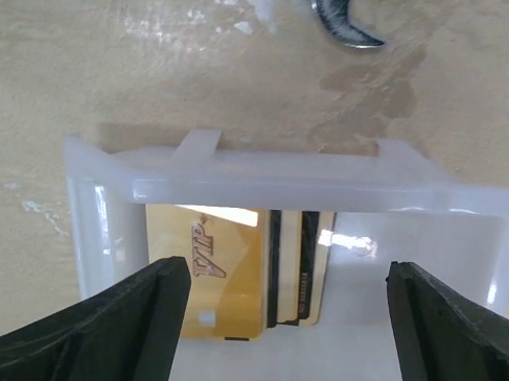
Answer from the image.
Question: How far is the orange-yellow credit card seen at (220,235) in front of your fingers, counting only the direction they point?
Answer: around 0.047 m

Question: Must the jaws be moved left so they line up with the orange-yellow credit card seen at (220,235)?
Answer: yes

